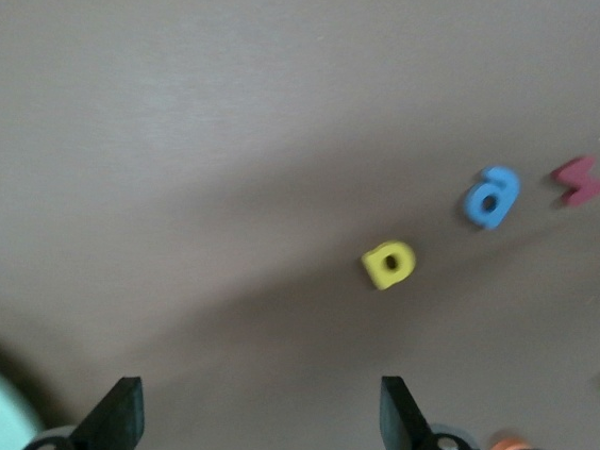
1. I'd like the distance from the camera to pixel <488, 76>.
Somewhere near 0.23 meters.
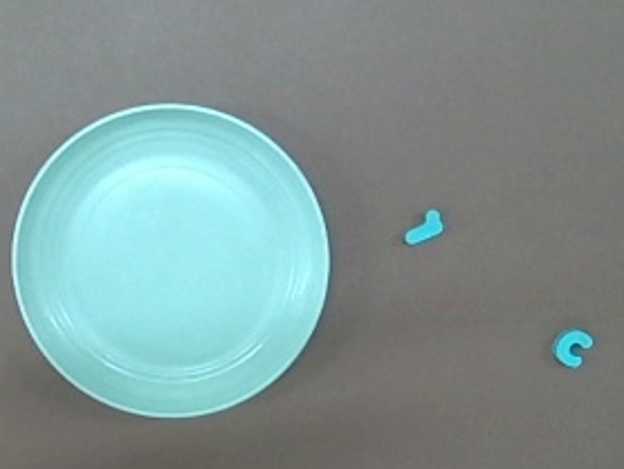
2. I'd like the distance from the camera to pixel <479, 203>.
Somewhere near 0.59 meters.
